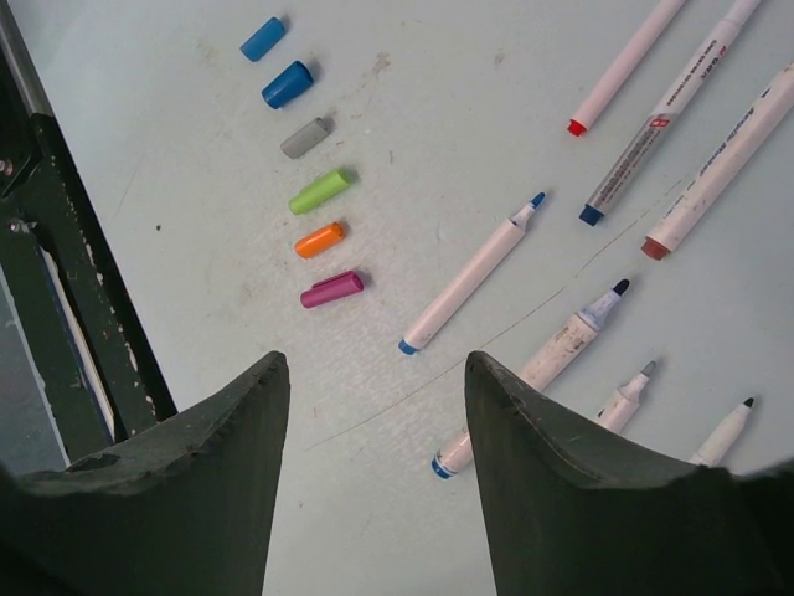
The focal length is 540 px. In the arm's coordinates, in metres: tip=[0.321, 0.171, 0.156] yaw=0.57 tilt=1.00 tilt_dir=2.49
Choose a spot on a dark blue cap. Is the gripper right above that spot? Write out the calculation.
Dark blue cap: at (290, 83)
Spot straight below the gripper: (513, 337)
Gap right in the picture ≈ -0.129 m
Gap up in the picture ≈ 0.156 m
Picture right, in the arm's axes = (cos(yaw), sin(yaw)) = (cos(0.57), sin(0.57)) = (0.842, 0.540)
Picture up, in the arm's axes = (-sin(yaw), cos(yaw)) = (-0.540, 0.842)
Move = gap right × picture right + gap up × picture up = -0.129 × (0.842, 0.540) + 0.156 × (-0.540, 0.842) = (-0.193, 0.062) m
New position = tip + move = (0.321, 0.171) + (-0.193, 0.062) = (0.128, 0.233) m
Distance to move = √((-0.193)² + 0.062²) = 0.203 m
Lined up (within 0.02 m)? 0.203 ≥ 0.02, so no
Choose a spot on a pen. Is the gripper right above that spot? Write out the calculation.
Pen: at (700, 67)
Spot straight below the gripper: (513, 337)
Gap right in the picture ≈ 0.088 m
Gap up in the picture ≈ 0.118 m
Picture right, in the arm's axes = (cos(yaw), sin(yaw)) = (cos(0.57), sin(0.57)) = (0.842, 0.540)
Picture up, in the arm's axes = (-sin(yaw), cos(yaw)) = (-0.540, 0.842)
Move = gap right × picture right + gap up × picture up = 0.088 × (0.842, 0.540) + 0.118 × (-0.540, 0.842) = (0.010, 0.147) m
New position = tip + move = (0.321, 0.171) + (0.010, 0.147) = (0.331, 0.318) m
Distance to move = √(0.010² + 0.147²) = 0.147 m
Lined up (within 0.02 m)? 0.147 ≥ 0.02, so no
